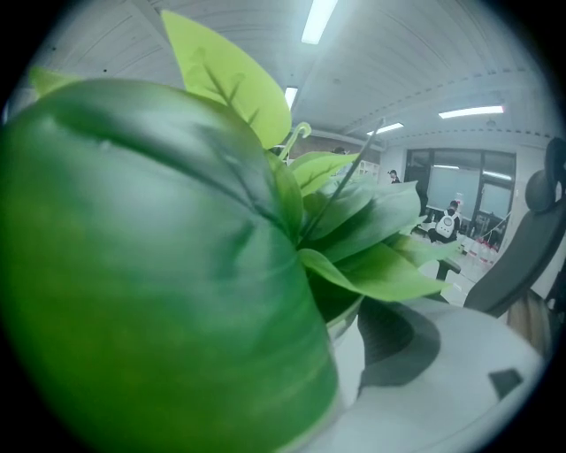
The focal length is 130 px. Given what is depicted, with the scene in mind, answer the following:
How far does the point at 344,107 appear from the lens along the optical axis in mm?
2457

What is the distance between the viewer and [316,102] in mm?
2421

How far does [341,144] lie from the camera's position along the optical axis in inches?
154.22

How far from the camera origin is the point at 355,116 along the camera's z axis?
2.756 m

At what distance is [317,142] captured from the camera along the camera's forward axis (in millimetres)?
3852

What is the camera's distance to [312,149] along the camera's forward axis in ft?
12.845

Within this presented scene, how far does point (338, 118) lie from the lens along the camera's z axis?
9.945ft

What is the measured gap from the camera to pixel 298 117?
3219 millimetres
